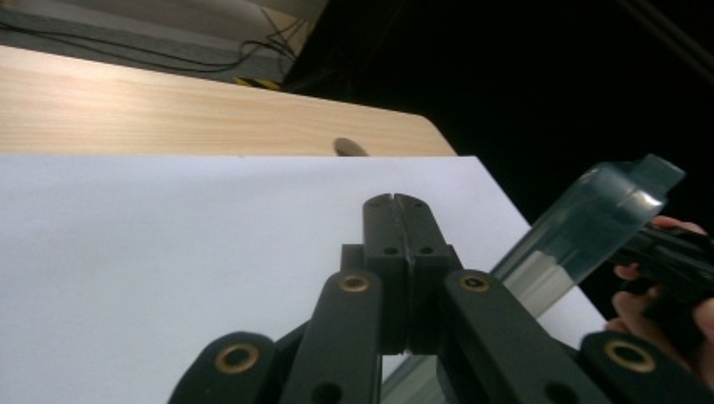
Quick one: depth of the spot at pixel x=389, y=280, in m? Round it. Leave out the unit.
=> 0.08
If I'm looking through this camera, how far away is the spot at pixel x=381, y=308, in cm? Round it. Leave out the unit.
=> 6
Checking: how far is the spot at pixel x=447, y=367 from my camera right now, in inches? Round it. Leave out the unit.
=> 3
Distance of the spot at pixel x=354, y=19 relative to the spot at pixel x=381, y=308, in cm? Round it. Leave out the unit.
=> 130
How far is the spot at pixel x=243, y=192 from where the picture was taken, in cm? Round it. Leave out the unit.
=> 23
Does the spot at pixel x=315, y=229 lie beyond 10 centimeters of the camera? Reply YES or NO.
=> YES
